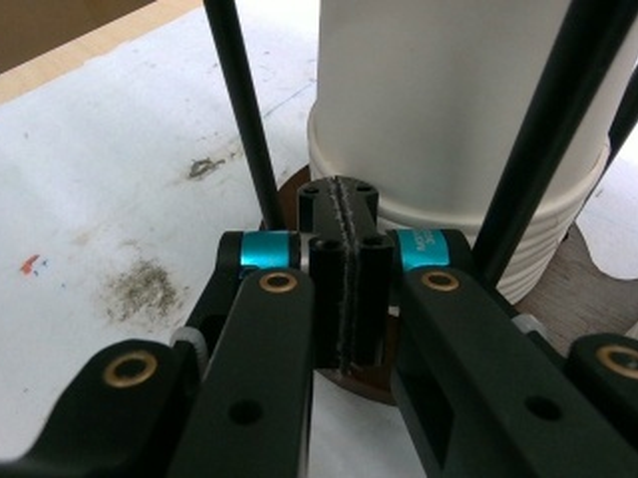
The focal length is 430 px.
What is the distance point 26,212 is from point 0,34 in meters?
1.543

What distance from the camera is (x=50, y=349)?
0.463 ft

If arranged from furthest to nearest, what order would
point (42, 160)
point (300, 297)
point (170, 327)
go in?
1. point (42, 160)
2. point (170, 327)
3. point (300, 297)

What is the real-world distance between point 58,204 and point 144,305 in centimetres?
7.5

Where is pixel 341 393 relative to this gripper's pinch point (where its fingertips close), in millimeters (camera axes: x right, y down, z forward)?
(3, 39, 14)

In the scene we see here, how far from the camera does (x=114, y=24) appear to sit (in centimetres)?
32.7

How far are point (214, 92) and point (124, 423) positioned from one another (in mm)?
216

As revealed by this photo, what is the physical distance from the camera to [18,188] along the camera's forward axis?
19.4cm

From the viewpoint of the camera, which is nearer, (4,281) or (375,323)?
(375,323)

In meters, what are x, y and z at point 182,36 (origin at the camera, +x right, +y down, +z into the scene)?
(-0.090, -0.133, 0.279)

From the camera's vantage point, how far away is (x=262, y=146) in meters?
0.109

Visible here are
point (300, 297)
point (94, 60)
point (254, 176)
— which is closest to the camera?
point (300, 297)

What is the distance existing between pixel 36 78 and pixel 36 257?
176mm

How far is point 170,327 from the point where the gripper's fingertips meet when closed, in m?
0.066

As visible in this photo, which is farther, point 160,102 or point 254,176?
point 160,102

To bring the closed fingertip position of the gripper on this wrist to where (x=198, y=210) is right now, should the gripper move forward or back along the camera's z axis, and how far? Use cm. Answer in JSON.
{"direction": "forward", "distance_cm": 6.5}

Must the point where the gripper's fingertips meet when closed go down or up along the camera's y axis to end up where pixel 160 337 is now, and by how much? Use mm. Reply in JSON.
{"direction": "down", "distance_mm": 26}

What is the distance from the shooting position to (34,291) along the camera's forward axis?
0.513ft

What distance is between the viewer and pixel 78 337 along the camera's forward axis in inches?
5.64

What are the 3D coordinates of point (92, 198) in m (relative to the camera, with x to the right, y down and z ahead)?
(-0.100, -0.018, 0.187)

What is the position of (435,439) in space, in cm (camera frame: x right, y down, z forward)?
(1.9, 3.2, 7.0)

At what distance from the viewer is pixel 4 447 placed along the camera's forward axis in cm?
12.2

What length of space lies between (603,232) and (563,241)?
0.062 ft

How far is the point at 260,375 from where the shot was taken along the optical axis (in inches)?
2.05

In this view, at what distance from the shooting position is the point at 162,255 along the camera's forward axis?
164 mm

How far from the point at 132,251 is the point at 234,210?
43 mm

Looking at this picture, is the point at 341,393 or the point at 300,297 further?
the point at 341,393
